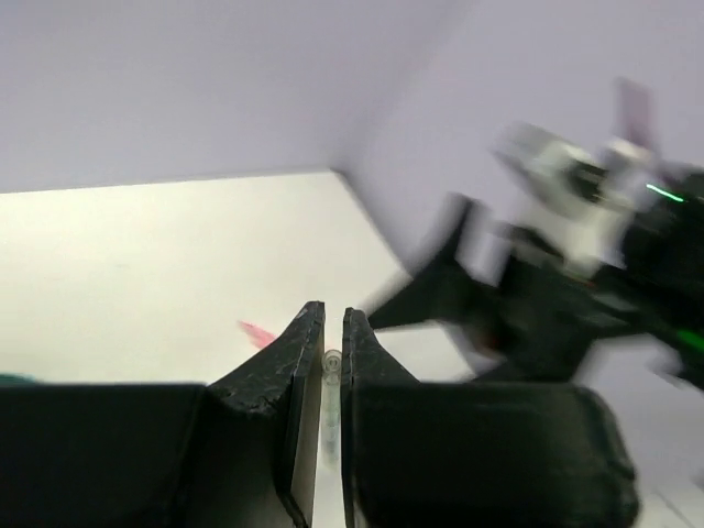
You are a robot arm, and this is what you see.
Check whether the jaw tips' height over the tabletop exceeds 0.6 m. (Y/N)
N

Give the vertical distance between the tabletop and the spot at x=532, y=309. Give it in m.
0.436

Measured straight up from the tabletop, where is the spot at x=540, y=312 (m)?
0.441

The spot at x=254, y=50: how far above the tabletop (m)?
0.255

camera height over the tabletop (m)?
0.557

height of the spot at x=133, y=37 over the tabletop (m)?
0.246

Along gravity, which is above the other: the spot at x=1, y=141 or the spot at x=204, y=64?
spot at x=204, y=64

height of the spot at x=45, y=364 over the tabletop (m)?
0.000

